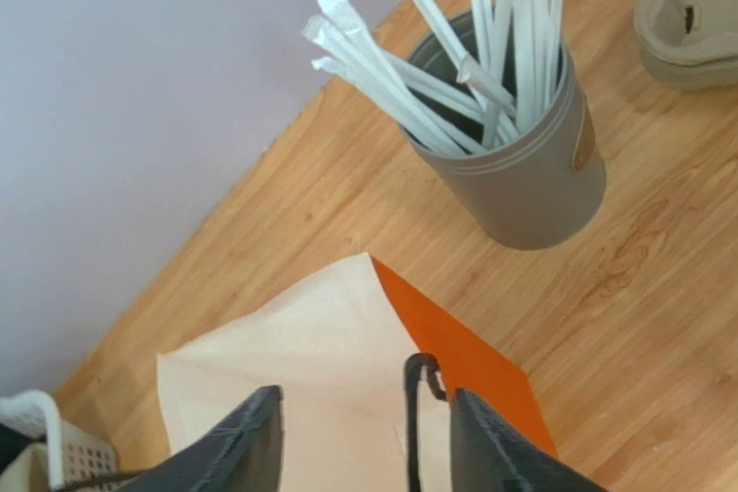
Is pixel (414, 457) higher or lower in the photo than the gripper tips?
lower
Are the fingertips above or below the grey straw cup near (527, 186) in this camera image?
below
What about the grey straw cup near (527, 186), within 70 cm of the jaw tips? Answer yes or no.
yes
